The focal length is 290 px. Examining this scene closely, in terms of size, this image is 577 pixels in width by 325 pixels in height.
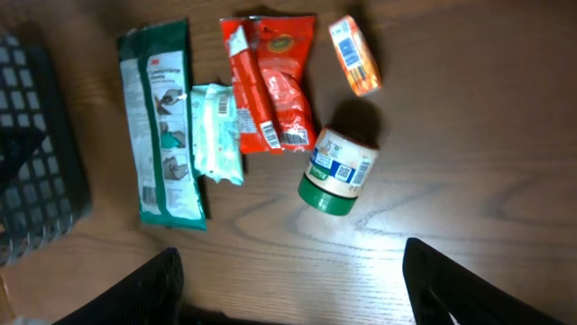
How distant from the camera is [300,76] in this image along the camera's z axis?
33.7 centimetres

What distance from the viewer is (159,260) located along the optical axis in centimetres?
7.9

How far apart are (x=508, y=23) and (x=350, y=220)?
0.261m

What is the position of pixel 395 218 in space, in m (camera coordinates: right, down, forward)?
(0.131, 0.069, 0.350)

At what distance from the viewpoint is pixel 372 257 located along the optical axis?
0.369 m

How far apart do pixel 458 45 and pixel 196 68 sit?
1.052 ft

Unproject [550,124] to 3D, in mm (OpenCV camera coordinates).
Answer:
(255, -36, 279)

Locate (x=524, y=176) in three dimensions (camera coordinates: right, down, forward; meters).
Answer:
(0.242, 0.015, 0.294)

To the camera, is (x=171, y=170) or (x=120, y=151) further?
(x=120, y=151)

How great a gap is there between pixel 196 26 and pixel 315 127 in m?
0.216

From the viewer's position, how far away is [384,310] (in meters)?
0.377

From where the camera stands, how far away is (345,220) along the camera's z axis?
0.372 meters

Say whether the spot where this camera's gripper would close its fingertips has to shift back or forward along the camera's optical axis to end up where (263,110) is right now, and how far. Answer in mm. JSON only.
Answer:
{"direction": "forward", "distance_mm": 233}

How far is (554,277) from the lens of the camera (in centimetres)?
30.1

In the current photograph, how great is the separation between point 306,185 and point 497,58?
226 millimetres

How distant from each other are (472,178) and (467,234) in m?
0.064

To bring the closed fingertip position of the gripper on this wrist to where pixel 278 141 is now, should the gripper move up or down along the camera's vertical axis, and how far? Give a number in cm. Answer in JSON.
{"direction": "up", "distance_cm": 5.7}

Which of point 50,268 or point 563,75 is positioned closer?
point 563,75

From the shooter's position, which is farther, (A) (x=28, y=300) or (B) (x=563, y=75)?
(A) (x=28, y=300)

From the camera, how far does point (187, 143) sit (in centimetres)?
40.8

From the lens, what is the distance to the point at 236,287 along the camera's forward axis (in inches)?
18.04

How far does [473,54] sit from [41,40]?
2.184 feet

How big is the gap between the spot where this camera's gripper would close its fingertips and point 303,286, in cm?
35.0

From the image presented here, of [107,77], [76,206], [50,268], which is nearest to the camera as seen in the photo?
[107,77]

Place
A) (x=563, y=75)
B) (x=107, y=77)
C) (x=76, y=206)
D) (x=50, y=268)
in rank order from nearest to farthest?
(x=563, y=75), (x=107, y=77), (x=76, y=206), (x=50, y=268)

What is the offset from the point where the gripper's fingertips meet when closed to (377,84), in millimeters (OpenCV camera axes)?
(89, -109, 189)

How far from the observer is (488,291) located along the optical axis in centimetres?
6.2
